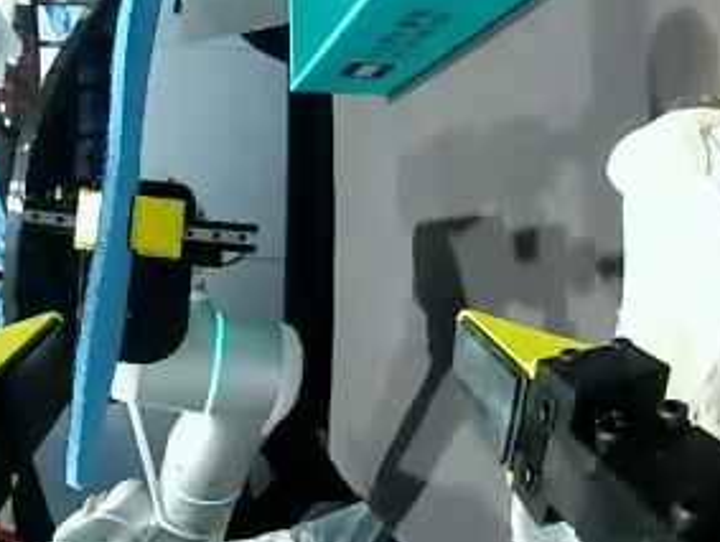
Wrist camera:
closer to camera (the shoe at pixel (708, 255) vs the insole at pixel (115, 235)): The insole
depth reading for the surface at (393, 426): 28.8 inches
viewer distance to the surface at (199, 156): 96.7 inches
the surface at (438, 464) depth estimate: 23.8 inches
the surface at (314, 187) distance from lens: 106.6 inches
